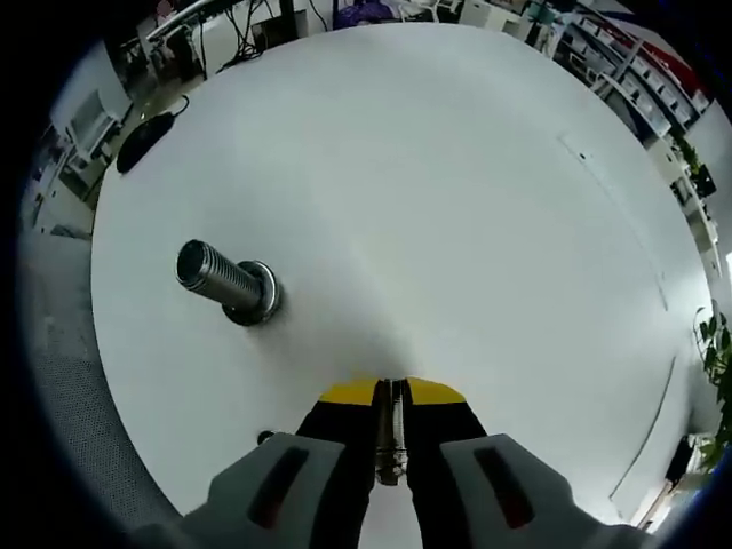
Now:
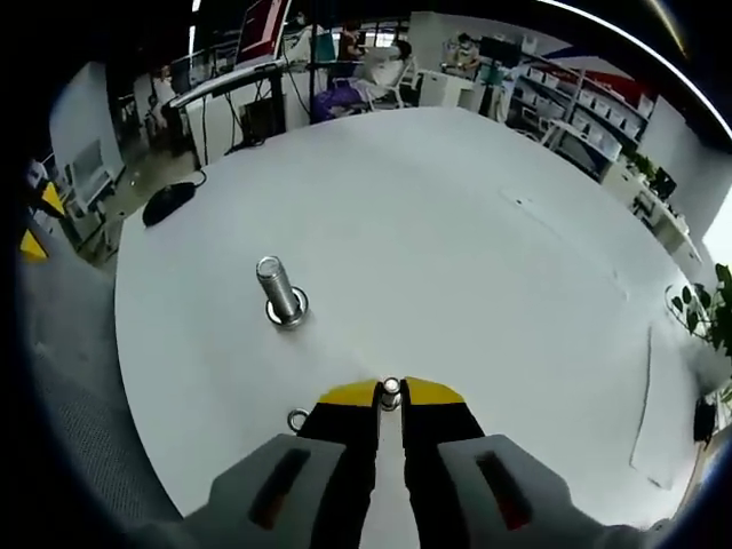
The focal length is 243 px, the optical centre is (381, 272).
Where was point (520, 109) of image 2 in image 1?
[568, 54]
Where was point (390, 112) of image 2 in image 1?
[426, 24]
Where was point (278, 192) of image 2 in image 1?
[267, 110]
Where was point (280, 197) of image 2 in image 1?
[268, 115]
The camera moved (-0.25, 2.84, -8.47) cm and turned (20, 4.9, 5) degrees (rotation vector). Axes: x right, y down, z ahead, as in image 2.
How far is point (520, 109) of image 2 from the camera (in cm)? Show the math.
Same point in image 1: (568, 54)
Lens distortion: too large to triangulate
Estimated depth: about 354.0 cm
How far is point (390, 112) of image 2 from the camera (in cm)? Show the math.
Same point in image 1: (426, 24)
Lens distortion: too large to triangulate
Estimated depth: about 60.6 cm
